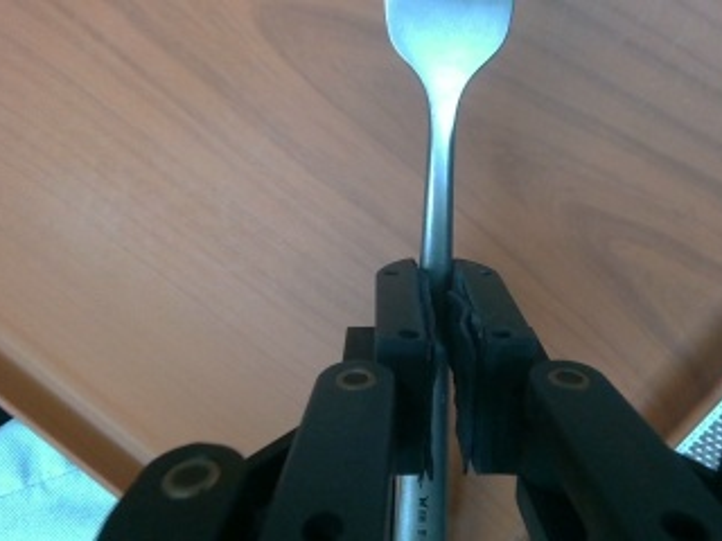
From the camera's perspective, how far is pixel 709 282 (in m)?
0.115

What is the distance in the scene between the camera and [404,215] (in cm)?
13.3

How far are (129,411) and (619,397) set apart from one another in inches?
6.18

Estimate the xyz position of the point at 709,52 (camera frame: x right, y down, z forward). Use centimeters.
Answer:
(8.1, -5.0, 10.8)

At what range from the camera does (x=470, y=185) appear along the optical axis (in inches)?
5.01

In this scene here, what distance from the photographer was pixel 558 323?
126mm

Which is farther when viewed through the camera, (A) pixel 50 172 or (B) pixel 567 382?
(A) pixel 50 172

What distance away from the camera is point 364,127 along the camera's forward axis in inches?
5.22

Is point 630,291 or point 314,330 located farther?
point 314,330

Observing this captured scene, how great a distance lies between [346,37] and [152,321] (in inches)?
4.13

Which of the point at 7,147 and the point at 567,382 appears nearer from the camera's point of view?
the point at 567,382

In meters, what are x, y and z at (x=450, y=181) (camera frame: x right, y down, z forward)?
(0.017, -0.017, 0.091)

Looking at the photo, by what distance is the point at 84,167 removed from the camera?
0.159 meters

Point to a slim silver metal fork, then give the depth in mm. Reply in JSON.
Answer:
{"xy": [441, 136], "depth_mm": 90}

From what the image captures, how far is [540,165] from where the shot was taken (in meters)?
0.122

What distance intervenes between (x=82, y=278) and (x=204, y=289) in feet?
0.147

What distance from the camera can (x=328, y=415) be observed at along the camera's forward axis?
0.063 m

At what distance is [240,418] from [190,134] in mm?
88
